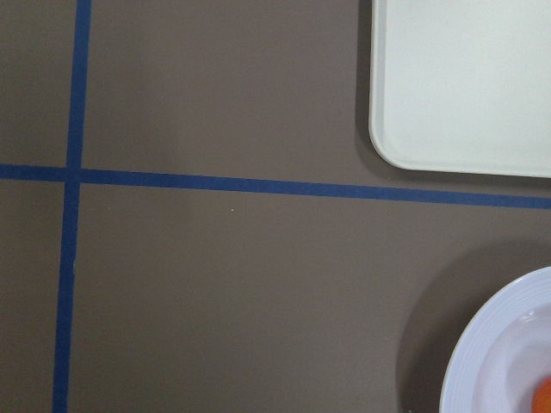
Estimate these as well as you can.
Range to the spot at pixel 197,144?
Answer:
about 29.8 centimetres
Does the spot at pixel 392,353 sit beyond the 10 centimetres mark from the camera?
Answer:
yes
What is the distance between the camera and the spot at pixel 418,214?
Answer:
about 32.5 centimetres
